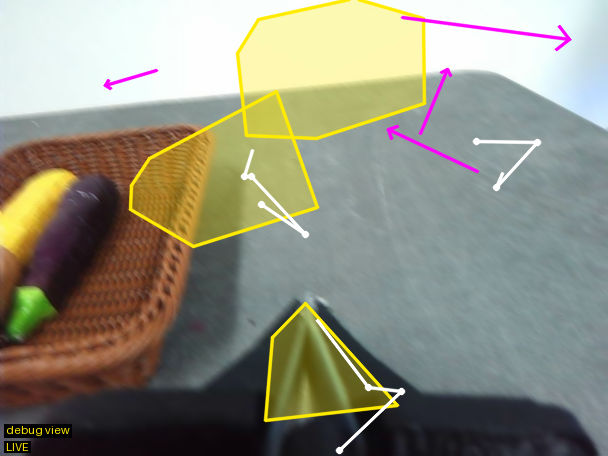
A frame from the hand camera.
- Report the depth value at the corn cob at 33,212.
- 32.6 centimetres.
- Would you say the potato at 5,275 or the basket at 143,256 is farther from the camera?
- The basket.
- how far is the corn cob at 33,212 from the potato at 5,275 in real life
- 8.1 centimetres.
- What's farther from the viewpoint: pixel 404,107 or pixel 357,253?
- Pixel 404,107.
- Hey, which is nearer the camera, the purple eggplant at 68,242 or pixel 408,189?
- The purple eggplant at 68,242.
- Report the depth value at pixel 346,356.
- 9.3 centimetres.
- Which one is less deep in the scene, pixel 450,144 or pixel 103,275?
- Pixel 103,275.
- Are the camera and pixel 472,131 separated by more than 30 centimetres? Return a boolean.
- True
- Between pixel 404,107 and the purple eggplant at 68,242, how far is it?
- 46.9 centimetres.
